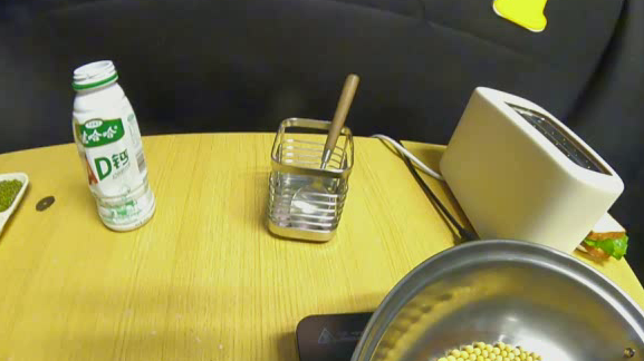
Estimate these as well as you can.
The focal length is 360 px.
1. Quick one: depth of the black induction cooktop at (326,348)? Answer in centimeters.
21.0
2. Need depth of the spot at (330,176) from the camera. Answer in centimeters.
31.9
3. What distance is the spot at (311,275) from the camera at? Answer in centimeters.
32.7
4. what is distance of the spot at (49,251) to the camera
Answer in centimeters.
30.3
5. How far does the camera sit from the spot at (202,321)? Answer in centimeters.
26.6
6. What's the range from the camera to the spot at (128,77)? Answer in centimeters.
50.6
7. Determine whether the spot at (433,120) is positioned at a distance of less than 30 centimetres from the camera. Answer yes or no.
No.
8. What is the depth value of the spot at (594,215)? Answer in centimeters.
30.1
